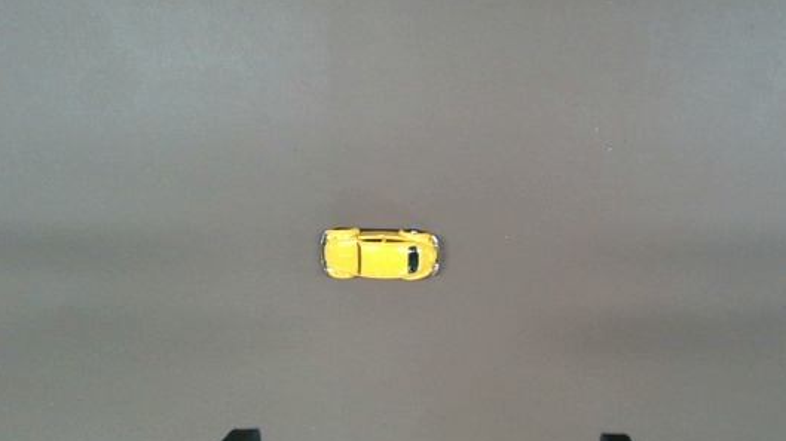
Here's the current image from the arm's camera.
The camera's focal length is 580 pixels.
The overall length of the yellow beetle car works out to 11.0 cm.
The true width of the yellow beetle car is 4.4 cm.
